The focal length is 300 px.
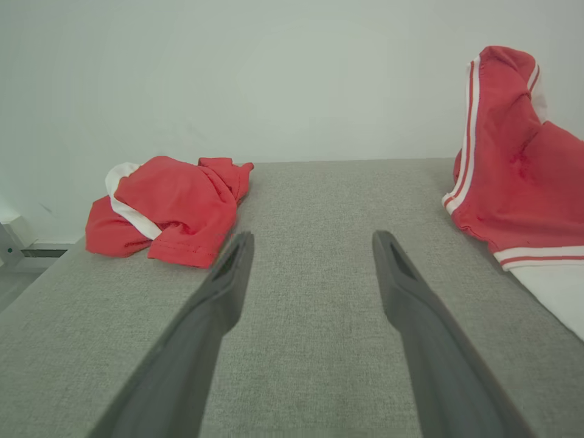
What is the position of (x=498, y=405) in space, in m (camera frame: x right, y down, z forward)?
(0.039, 0.035, 0.050)

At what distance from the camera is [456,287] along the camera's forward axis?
22.9 cm

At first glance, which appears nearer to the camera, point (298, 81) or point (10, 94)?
point (298, 81)

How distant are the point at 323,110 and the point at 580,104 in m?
0.527

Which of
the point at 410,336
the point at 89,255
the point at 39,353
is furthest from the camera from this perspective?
the point at 89,255

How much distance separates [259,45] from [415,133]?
368 mm

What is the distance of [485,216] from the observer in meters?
0.271

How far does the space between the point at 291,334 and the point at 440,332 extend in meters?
0.165

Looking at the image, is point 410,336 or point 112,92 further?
point 112,92

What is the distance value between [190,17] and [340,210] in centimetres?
51.4

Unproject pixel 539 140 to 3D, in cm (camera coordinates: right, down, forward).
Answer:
(24.3, -7.8, 27.3)

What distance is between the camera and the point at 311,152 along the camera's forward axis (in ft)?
2.245

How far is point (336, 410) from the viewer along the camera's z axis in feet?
0.571

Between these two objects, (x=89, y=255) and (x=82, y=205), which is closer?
(x=89, y=255)

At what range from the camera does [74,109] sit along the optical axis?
0.704 metres

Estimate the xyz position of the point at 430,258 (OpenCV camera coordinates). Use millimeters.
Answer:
(125, 35, 257)

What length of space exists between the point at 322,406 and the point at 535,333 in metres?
0.157

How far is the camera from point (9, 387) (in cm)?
21.2

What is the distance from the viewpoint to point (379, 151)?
0.663 meters

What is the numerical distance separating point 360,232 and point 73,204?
0.865 m

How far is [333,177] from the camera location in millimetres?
422

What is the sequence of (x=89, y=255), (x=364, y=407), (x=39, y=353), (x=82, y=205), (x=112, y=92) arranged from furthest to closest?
(x=82, y=205)
(x=112, y=92)
(x=89, y=255)
(x=39, y=353)
(x=364, y=407)

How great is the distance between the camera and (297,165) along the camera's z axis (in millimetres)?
486
